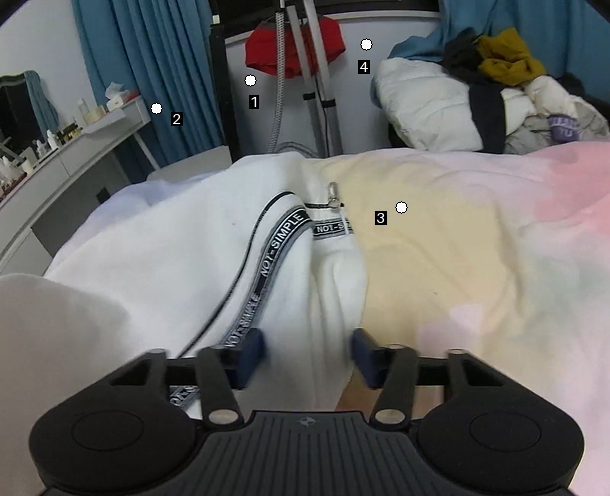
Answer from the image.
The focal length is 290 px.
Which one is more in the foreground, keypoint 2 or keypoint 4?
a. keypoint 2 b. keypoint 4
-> b
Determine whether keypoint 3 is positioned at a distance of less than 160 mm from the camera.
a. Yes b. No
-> b
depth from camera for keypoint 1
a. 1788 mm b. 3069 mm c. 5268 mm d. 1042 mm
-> d
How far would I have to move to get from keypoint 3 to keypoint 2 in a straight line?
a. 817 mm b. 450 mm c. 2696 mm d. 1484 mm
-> d
